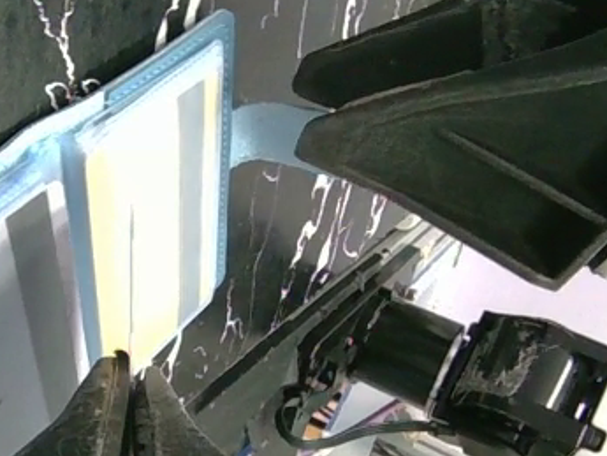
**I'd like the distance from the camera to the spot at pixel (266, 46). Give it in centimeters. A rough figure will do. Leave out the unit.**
26

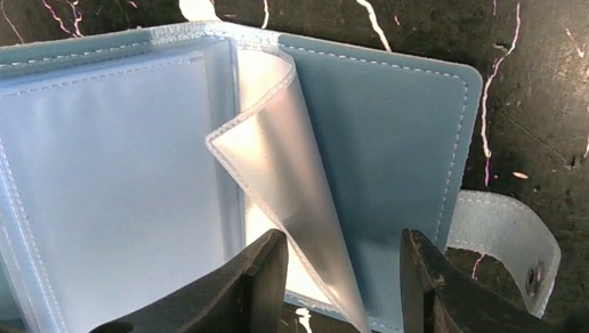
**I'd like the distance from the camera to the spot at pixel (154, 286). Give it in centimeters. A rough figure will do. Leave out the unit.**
16

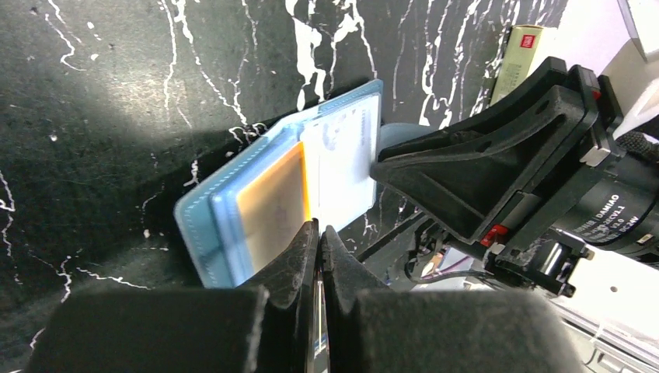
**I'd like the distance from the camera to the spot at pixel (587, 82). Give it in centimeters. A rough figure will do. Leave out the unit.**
17

